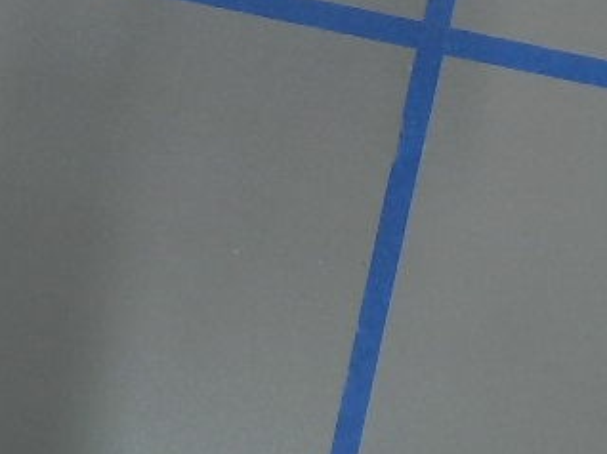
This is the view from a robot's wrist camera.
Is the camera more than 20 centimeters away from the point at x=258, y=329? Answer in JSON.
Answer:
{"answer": true}
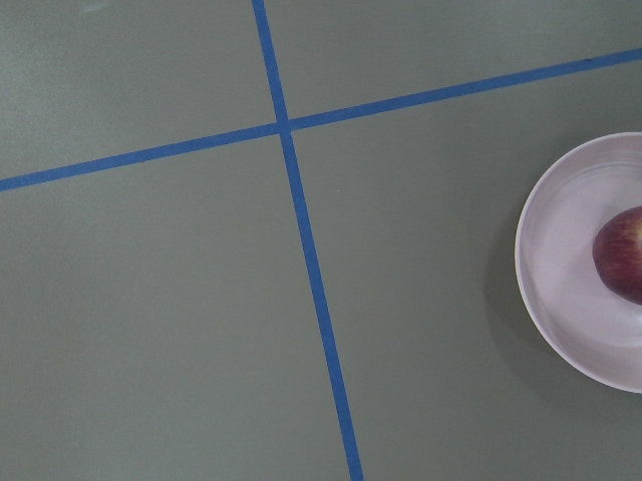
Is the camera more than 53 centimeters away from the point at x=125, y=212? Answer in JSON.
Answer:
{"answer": false}
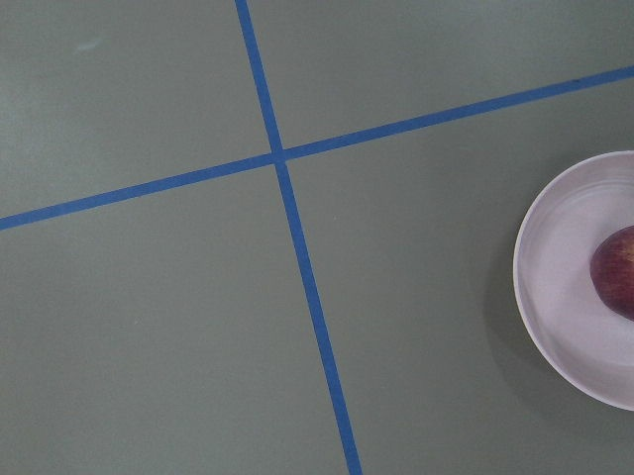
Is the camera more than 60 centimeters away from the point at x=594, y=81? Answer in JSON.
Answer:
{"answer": false}
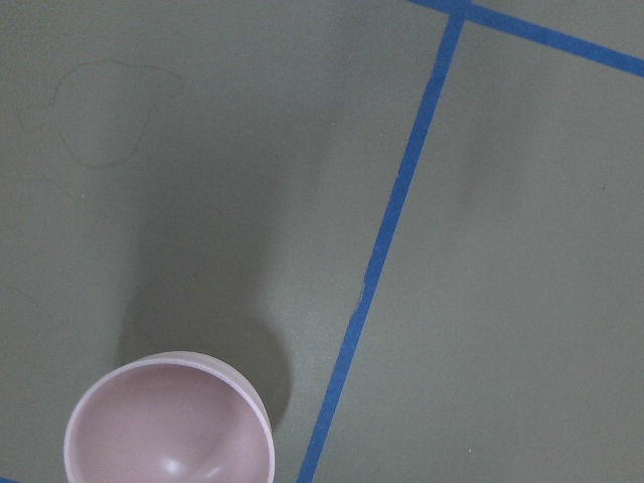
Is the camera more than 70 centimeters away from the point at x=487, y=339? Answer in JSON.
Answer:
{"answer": false}
